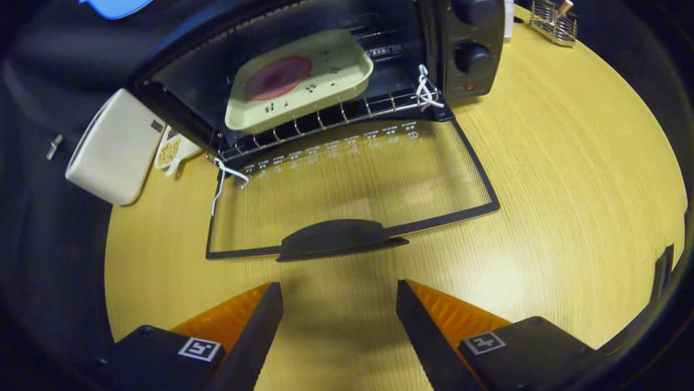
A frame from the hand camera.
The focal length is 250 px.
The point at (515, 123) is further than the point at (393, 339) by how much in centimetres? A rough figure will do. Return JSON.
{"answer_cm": 5}

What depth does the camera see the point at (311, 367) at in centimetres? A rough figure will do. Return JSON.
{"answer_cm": 18}

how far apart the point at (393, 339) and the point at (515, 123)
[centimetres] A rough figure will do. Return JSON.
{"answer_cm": 29}

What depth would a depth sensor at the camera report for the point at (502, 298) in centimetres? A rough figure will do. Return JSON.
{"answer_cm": 17}

